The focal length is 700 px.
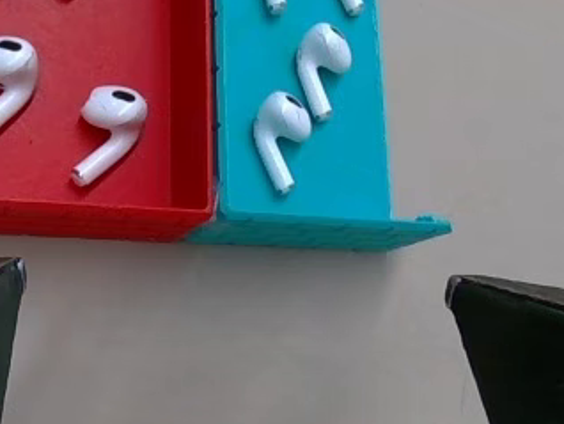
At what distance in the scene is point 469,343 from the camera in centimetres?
10.4

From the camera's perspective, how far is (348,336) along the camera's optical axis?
0.700 ft

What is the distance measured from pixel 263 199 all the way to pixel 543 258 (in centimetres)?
10.8

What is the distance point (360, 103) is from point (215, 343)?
95 mm

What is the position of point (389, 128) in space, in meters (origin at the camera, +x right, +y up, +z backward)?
(0.035, 0.028, -0.243)

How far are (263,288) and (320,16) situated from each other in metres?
0.096

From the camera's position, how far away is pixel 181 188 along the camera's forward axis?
0.637ft

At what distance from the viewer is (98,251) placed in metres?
0.188

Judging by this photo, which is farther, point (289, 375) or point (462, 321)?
point (289, 375)

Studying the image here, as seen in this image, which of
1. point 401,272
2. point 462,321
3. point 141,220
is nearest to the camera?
point 462,321

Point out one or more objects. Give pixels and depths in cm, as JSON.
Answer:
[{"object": "earbuds", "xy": [13, 64], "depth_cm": 17.9}]

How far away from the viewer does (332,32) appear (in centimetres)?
22.8

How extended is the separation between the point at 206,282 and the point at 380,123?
84 mm

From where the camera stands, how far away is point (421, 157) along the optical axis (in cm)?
24.5

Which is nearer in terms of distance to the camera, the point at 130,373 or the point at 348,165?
the point at 130,373

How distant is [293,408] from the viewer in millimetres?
199

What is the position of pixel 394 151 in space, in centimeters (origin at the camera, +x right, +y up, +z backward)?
(3.7, 2.0, -24.1)

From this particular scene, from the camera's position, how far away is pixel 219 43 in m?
0.189
